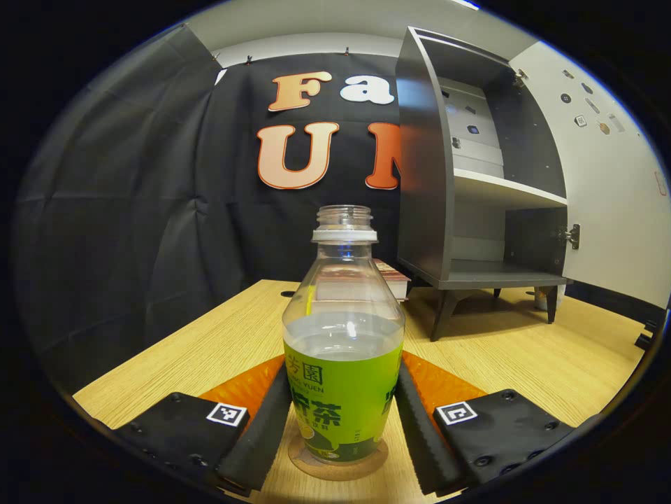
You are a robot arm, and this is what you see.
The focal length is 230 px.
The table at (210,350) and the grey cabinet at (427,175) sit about 55 cm from each other.
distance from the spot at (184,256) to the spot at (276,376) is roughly 77 cm
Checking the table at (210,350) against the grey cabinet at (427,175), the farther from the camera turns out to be the grey cabinet.
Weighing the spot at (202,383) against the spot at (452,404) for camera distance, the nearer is the spot at (452,404).
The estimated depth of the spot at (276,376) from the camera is 10 cm.
